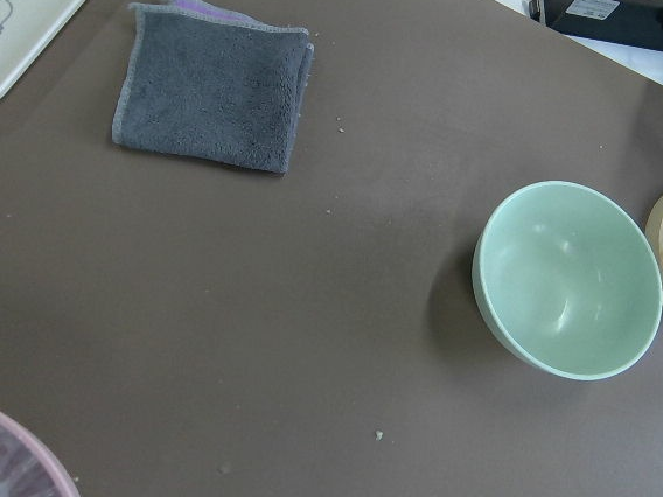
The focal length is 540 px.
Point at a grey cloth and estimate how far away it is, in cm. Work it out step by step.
Location: (214, 88)
Edges: (129, 66), (303, 95)
Size in pixels = √((303 - 129)² + (95 - 66)²) = 176 px
True size ≈ 12.6 cm
Depth = focal length × true size / size in pixels = 540 × 12.6 / 176 = 38.7 cm
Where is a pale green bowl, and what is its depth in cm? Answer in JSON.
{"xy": [566, 281], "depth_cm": 40.5}
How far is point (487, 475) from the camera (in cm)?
36.1
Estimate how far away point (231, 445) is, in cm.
33.3
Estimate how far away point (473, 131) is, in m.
0.45
